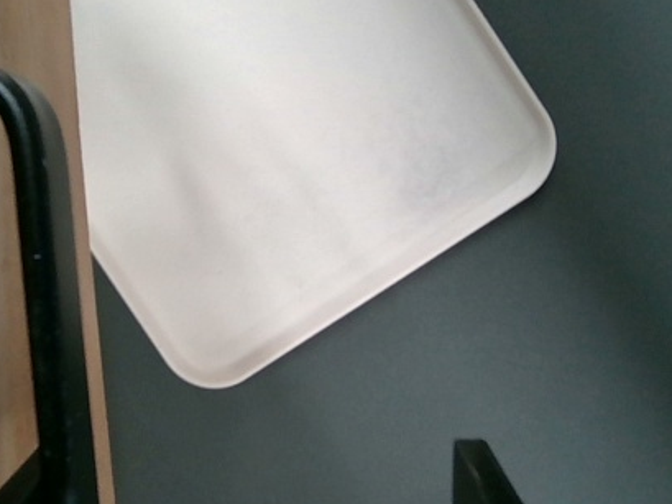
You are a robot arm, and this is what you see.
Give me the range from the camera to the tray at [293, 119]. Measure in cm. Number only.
37.5
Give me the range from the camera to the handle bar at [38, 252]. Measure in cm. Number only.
12.0
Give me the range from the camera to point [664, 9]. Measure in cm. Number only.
36.4
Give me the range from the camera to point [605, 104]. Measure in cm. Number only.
37.1
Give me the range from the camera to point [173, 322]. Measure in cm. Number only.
39.0
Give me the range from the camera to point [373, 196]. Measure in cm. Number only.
37.9
